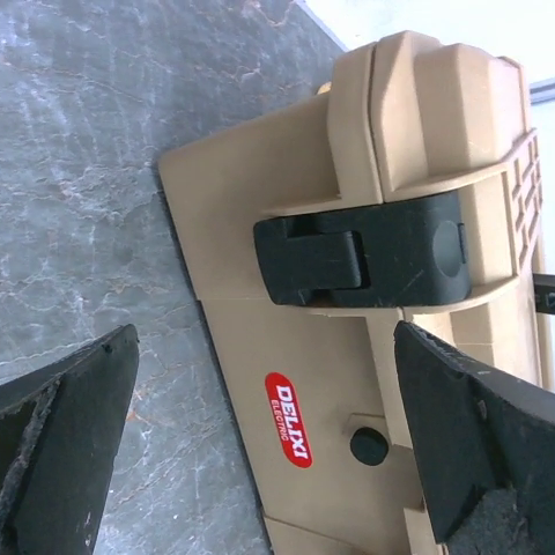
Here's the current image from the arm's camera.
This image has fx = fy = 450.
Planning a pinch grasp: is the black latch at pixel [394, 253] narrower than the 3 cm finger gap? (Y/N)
N
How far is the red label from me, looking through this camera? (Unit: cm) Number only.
31.7
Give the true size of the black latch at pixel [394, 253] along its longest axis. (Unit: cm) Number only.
10.4
